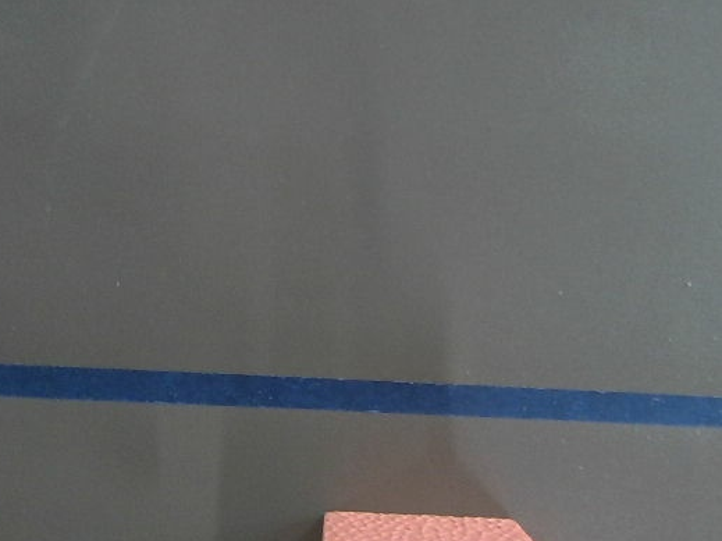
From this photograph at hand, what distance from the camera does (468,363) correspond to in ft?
0.673

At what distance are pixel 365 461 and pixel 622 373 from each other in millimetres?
87

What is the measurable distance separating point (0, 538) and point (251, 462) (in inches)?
3.01

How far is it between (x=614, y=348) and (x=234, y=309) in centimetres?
12.2

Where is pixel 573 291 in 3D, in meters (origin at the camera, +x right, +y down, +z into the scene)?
(0.070, 0.007, 0.210)

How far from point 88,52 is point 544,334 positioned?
17.2 cm

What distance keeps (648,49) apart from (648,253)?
7.0 centimetres

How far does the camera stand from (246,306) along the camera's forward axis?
8.09 inches

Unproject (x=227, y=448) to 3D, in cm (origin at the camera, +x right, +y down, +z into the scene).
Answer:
(-4.1, 5.5, 20.0)

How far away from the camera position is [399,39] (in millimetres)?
215

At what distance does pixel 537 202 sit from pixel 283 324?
0.092 metres

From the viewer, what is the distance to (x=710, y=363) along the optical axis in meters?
0.208

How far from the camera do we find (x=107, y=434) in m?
0.198

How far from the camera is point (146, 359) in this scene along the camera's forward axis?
20.1 centimetres

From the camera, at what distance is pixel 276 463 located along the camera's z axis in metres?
0.200

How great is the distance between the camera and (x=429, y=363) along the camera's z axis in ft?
0.672

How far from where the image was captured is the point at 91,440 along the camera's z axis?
0.198m

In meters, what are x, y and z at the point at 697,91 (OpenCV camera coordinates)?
(0.115, -0.061, 0.217)

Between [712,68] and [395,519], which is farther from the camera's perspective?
[712,68]
